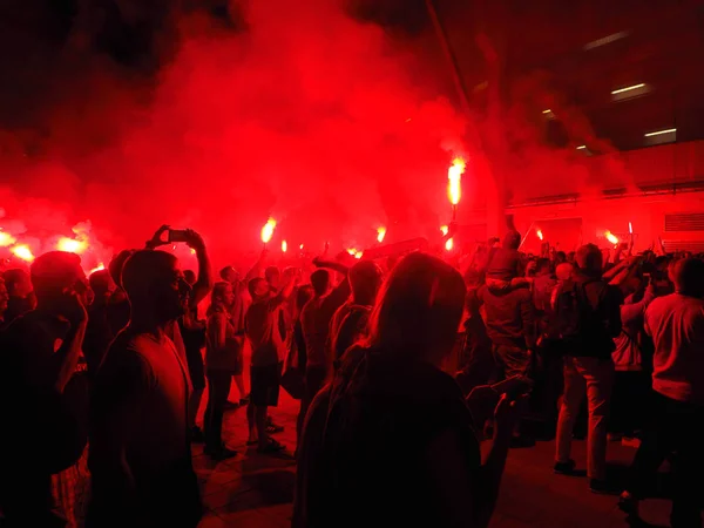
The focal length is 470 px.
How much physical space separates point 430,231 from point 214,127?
1043 centimetres

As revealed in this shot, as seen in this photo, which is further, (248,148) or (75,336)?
(248,148)

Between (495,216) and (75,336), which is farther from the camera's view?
(495,216)

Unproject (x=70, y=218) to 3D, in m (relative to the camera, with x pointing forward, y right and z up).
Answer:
(17.58, -10.58, 1.70)

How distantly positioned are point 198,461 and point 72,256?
2.76 m

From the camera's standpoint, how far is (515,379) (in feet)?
5.06

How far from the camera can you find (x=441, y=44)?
592 inches

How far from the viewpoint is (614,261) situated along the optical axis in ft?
21.2

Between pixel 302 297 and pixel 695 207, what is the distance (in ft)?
50.1

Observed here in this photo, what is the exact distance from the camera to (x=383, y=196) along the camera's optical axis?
21141mm

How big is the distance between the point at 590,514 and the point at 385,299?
3.36 m

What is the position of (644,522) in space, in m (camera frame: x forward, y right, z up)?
(3.48, 2.18, -1.93)

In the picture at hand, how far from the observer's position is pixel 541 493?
13.1ft

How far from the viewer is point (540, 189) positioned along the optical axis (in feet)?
62.4

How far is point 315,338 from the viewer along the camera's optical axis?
4348 millimetres

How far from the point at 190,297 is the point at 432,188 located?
61.4 feet

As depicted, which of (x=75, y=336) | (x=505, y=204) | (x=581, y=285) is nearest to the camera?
(x=75, y=336)

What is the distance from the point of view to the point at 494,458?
55.3 inches

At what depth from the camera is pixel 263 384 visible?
196 inches

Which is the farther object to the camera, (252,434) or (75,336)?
(252,434)

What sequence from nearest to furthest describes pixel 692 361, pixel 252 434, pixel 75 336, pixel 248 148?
pixel 75 336
pixel 692 361
pixel 252 434
pixel 248 148

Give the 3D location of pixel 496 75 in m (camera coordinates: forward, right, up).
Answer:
(17.28, 5.36, 6.97)

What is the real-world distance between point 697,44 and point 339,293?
16254mm
